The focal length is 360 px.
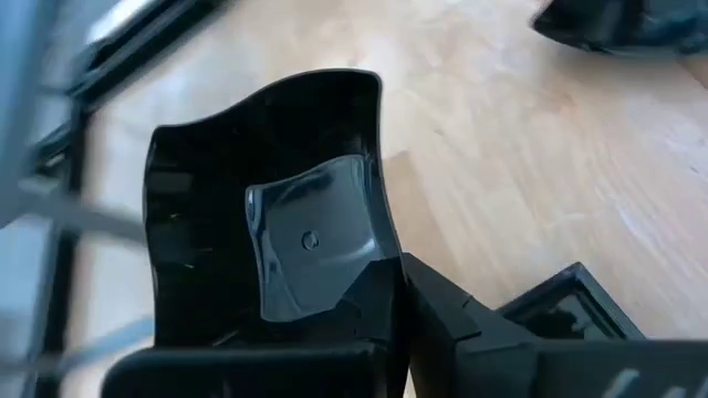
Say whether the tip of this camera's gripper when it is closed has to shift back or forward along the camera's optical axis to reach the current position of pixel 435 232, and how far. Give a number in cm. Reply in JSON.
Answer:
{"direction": "forward", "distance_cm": 7.7}

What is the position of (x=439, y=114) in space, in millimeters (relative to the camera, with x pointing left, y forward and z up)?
(-48, 207, 51)

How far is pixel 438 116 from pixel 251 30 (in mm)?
205

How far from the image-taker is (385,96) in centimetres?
22.8

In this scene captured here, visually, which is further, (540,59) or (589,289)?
(540,59)

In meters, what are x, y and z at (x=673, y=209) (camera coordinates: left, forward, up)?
(-0.130, 0.145, -0.003)

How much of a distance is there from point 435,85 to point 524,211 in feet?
0.303

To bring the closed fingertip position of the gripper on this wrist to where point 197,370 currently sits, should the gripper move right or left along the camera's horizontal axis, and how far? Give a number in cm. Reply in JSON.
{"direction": "left", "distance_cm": 2.6}

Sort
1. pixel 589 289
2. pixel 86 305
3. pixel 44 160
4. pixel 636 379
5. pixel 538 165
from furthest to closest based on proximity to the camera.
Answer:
pixel 44 160 > pixel 86 305 > pixel 538 165 > pixel 589 289 > pixel 636 379

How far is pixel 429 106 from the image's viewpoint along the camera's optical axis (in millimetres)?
211

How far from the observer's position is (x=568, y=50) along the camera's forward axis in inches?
7.27

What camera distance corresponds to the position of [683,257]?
13.9 centimetres

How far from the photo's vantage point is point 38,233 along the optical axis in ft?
1.190

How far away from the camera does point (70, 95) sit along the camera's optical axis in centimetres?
42.9

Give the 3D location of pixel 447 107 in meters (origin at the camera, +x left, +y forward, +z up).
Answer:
(-0.052, 0.206, 0.055)

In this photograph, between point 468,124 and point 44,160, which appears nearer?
point 468,124

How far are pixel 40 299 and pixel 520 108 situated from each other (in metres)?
0.426

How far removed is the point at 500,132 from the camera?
18.7 cm

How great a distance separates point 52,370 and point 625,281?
0.402 metres

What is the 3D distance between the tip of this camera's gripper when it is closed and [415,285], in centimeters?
2.8

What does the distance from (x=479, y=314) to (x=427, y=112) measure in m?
0.163

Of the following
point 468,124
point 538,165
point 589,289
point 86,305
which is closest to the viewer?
point 589,289

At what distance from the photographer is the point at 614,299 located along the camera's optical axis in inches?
5.69

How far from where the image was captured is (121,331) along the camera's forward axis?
27.2 cm

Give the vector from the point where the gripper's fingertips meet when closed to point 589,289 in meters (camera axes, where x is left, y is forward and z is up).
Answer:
(-0.085, 0.036, -0.016)

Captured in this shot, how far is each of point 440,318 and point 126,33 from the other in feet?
1.627

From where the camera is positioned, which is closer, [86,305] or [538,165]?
[538,165]
